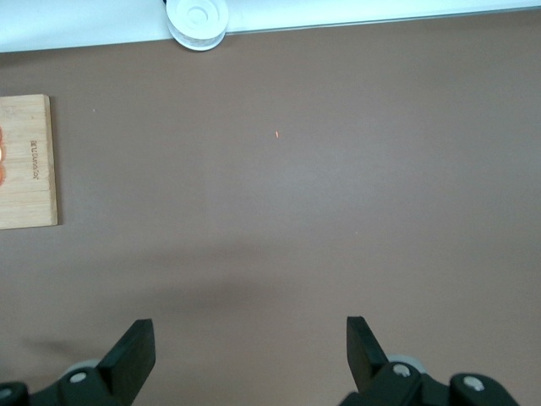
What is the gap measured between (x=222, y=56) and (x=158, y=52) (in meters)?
0.119

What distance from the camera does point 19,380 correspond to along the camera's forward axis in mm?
582

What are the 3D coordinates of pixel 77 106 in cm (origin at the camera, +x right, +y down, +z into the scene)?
(-36.0, -18.0, 59.8)

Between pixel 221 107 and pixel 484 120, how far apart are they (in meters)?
0.485

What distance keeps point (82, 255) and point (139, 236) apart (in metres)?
0.111

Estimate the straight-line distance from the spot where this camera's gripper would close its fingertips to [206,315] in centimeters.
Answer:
46.3

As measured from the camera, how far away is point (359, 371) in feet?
0.417

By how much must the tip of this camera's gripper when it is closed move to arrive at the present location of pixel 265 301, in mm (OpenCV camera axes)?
(-1, 116, 428)

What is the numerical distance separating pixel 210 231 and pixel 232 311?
5.95 inches

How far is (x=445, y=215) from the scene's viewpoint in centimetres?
59.6

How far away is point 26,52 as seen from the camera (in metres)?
0.600

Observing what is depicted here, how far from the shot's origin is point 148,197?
1.953 ft

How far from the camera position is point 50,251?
1.941 ft

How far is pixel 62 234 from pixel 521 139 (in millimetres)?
863

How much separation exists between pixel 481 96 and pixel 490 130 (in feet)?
0.218

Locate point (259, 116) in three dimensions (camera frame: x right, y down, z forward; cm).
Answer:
(-2.3, -16.1, 59.9)

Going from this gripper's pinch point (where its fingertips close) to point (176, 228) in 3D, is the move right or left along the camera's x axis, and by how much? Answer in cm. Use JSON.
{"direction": "left", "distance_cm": 16.4}

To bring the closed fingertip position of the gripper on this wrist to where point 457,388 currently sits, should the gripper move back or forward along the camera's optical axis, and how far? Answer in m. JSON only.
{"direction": "back", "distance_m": 0.070}

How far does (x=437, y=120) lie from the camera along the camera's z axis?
59.9 cm

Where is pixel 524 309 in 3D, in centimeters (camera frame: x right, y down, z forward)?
(46.1, 19.3, 59.3)

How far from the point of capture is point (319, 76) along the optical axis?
600mm

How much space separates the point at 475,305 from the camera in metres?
0.593
